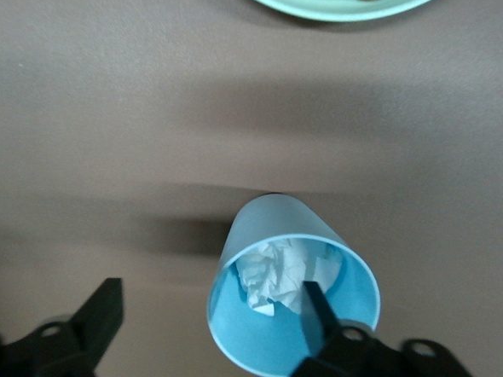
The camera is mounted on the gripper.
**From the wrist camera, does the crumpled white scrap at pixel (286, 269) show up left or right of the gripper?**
right

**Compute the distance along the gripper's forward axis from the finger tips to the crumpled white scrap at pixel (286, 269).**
about 0.023 m

